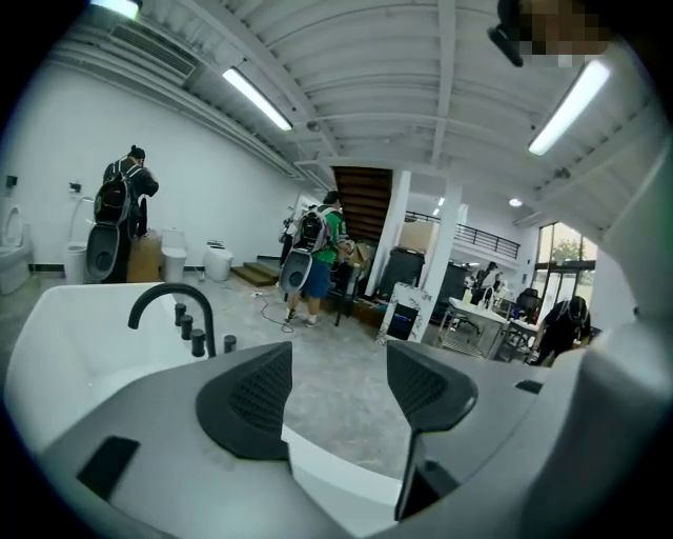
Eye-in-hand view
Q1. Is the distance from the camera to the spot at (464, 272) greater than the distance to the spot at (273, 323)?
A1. Yes

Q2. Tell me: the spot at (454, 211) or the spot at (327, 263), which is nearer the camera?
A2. The spot at (327, 263)

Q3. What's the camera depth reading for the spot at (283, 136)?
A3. 2.38 m

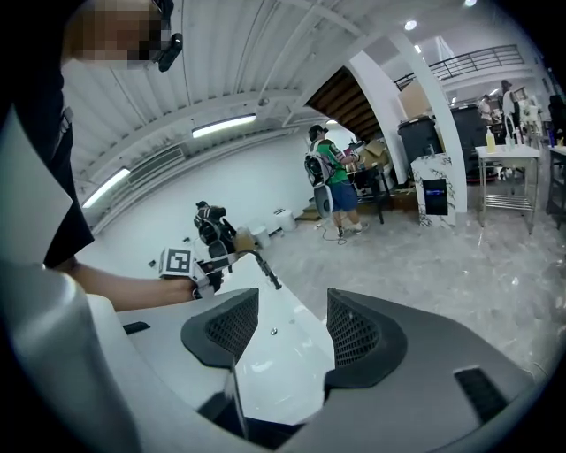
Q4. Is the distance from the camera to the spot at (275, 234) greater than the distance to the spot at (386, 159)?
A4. Yes

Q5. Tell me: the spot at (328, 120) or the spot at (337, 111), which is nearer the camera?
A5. The spot at (337, 111)

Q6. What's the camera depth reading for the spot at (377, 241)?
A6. 1.56 m

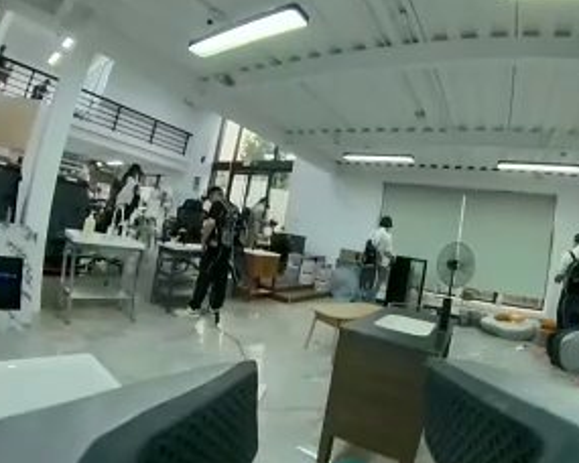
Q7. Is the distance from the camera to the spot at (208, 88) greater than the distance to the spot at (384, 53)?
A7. Yes

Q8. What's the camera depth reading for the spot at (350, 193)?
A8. 5.29 m

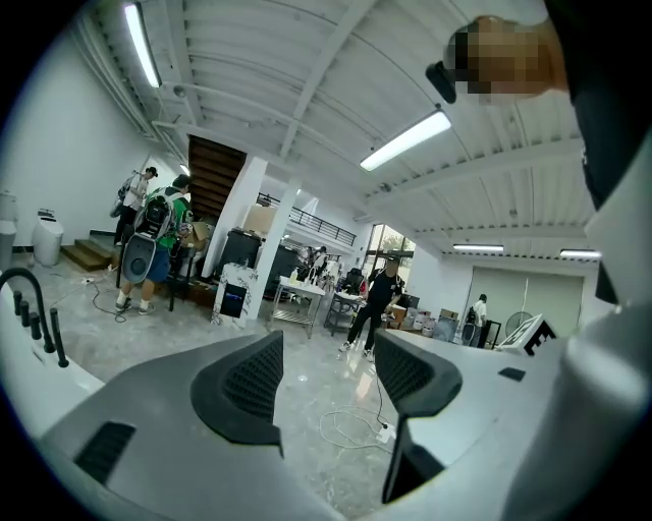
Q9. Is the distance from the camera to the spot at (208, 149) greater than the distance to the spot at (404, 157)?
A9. Yes

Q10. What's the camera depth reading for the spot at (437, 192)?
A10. 2.19 m

